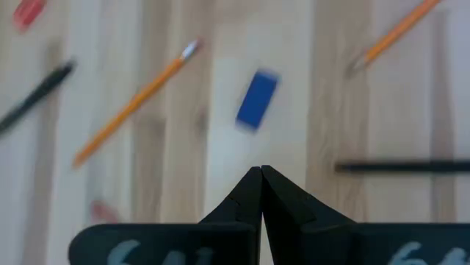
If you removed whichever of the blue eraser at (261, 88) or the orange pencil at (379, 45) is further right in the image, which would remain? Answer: The blue eraser
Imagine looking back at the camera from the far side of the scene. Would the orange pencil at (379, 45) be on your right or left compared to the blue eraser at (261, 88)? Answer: Left
